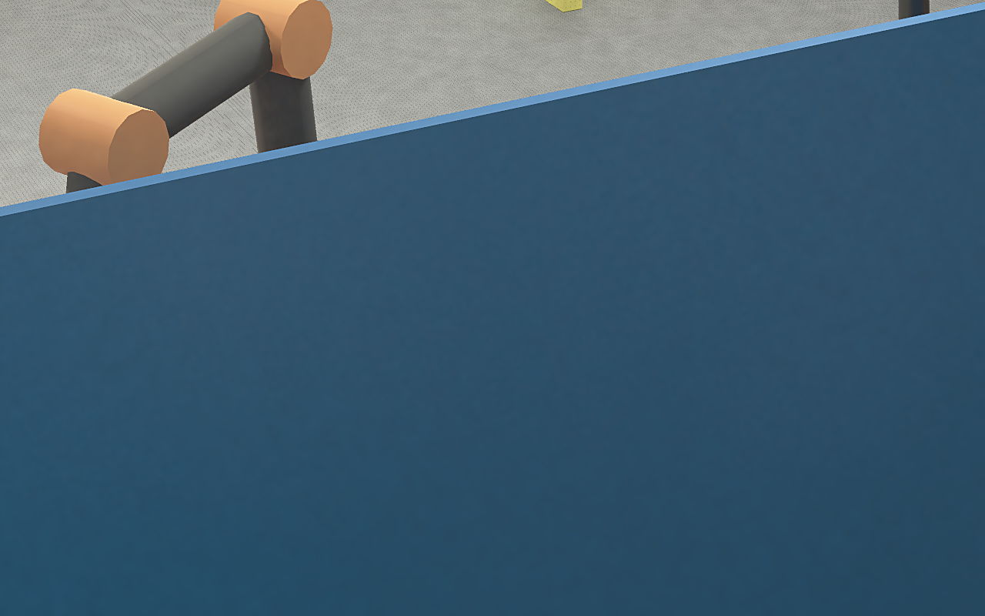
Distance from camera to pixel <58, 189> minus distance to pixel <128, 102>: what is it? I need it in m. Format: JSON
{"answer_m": 2.59}

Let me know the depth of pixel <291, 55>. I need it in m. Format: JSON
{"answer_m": 2.53}

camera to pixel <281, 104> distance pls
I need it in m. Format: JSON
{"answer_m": 2.58}

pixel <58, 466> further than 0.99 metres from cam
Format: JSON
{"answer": true}

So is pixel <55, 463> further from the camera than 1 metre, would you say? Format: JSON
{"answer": true}

